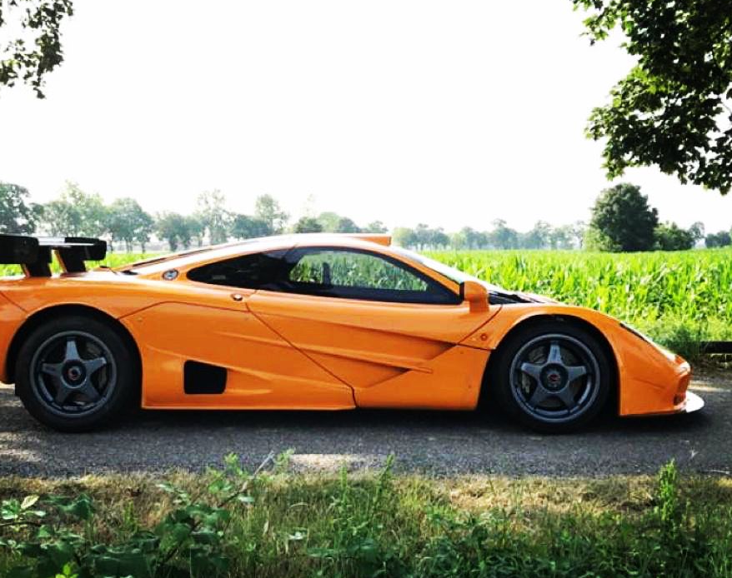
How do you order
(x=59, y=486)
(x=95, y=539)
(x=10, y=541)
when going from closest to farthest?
(x=10, y=541) < (x=95, y=539) < (x=59, y=486)

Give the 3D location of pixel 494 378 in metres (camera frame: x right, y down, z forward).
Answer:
(0.88, 0.61, 4.90)

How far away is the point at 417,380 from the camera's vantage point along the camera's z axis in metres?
4.85

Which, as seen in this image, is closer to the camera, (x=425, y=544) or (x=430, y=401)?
(x=425, y=544)

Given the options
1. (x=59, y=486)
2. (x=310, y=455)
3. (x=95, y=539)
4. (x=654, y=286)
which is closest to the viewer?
(x=95, y=539)

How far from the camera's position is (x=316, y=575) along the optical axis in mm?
2491

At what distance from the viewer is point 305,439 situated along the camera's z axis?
184 inches

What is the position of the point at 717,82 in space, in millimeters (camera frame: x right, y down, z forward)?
(4940, -2901, 10230)

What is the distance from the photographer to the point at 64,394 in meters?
4.74

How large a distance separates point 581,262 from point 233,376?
14.7m

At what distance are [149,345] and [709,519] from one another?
11.3 feet

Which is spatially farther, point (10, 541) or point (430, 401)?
point (430, 401)

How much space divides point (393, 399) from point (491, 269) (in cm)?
1091

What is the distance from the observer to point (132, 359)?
4.78m

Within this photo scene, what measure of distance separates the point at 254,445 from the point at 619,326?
2626mm

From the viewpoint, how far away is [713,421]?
542cm

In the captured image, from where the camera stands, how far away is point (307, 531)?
9.10 ft

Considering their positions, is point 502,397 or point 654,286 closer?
point 502,397

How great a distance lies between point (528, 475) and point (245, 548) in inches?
72.1

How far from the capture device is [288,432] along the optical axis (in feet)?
15.8

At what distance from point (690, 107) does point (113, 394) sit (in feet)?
30.2

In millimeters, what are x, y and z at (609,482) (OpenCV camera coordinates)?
(1260, 1006, 3730)

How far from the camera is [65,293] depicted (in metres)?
4.82
